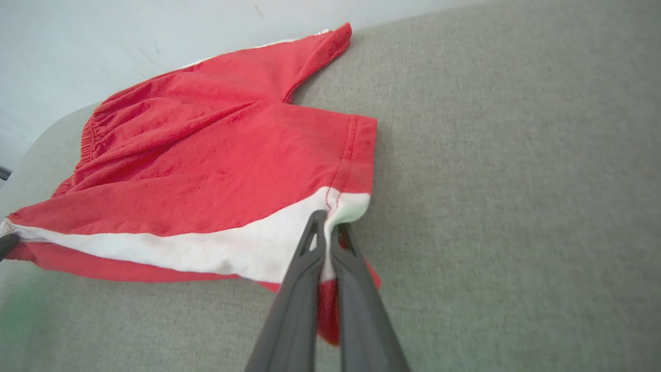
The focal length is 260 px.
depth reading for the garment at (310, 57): 24 centimeters.
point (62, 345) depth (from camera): 20 centimeters.
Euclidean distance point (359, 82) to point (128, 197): 22 centimeters.
